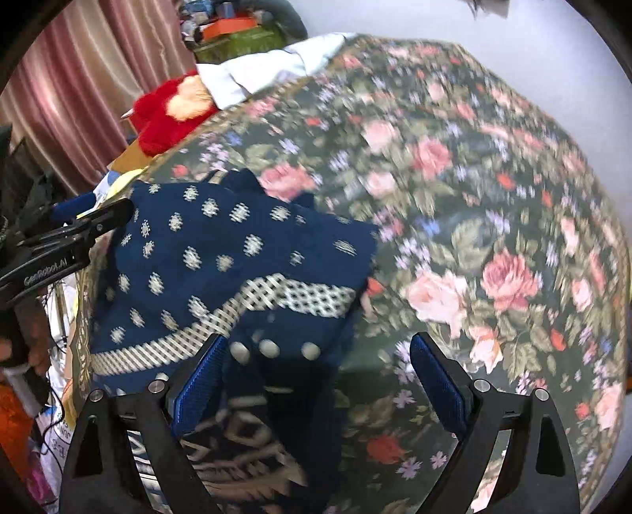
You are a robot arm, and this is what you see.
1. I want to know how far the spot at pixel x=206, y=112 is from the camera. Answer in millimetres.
Roughly 388 mm.
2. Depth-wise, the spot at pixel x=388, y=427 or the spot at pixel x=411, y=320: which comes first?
The spot at pixel x=388, y=427.
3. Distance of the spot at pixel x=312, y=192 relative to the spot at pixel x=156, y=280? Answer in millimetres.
Roughly 202 mm.
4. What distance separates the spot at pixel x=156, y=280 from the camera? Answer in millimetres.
Roughly 122 mm.
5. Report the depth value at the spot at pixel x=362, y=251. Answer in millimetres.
Roughly 145 mm.
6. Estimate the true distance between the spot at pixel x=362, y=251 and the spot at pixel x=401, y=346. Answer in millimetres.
Roughly 71 mm.
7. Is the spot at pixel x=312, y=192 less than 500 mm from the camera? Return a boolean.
True
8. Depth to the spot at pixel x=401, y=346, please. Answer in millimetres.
Roughly 153 mm.
